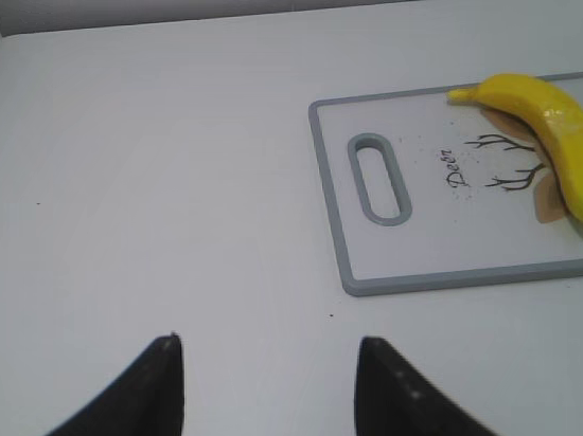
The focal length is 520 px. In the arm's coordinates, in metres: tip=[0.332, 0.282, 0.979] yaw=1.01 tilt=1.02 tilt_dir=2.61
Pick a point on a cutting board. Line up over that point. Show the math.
Cutting board: pixel (429, 185)
Where the gripper would land: below the picture
Error right in the picture ≈ 0.129 m
Error up in the picture ≈ 0.261 m
Picture right, in the arm's axes = (cos(yaw), sin(yaw)) = (cos(1.01), sin(1.01)) = (0.532, 0.847)
Picture up, in the arm's axes = (-sin(yaw), cos(yaw)) = (-0.847, 0.532)
Move = error right × picture right + error up × picture up = 0.129 × (0.532, 0.847) + 0.261 × (-0.847, 0.532) = (-0.152, 0.248) m
Target = tip + move = (0.332, 0.282) + (-0.152, 0.248) = (0.180, 0.530) m
Length of the move = √((-0.152)² + 0.248²) = 0.291 m
Lined up before moving (within 0.02 m)? 0.291 ≥ 0.02, so no
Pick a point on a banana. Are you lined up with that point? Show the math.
Banana: pixel (566, 131)
Where the gripper would land: below the picture
Error right in the picture ≈ 0.236 m
Error up in the picture ≈ 0.285 m
Picture right, in the arm's axes = (cos(yaw), sin(yaw)) = (cos(1.01), sin(1.01)) = (0.532, 0.847)
Picture up, in the arm's axes = (-sin(yaw), cos(yaw)) = (-0.847, 0.532)
Move = error right × picture right + error up × picture up = 0.236 × (0.532, 0.847) + 0.285 × (-0.847, 0.532) = (-0.116, 0.352) m
Target = tip + move = (0.332, 0.282) + (-0.116, 0.352) = (0.216, 0.634) m
Length of the move = √((-0.116)² + 0.352²) = 0.371 m
Lined up (within 0.02 m)? 0.371 ≥ 0.02, so no
